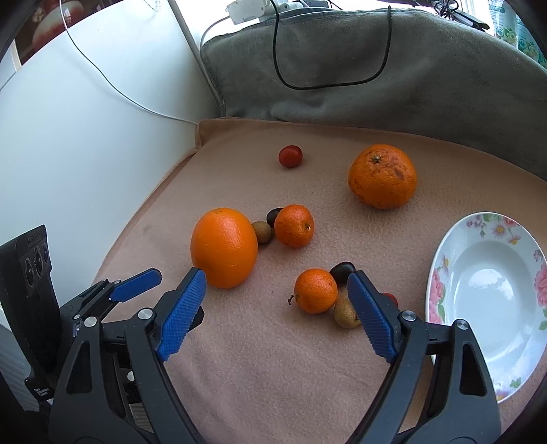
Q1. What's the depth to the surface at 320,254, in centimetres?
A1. 19.8 centimetres

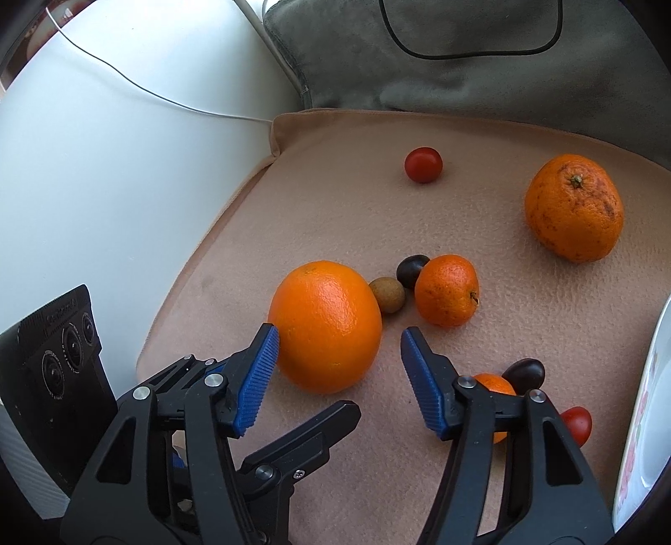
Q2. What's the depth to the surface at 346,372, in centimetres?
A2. 12.1 centimetres

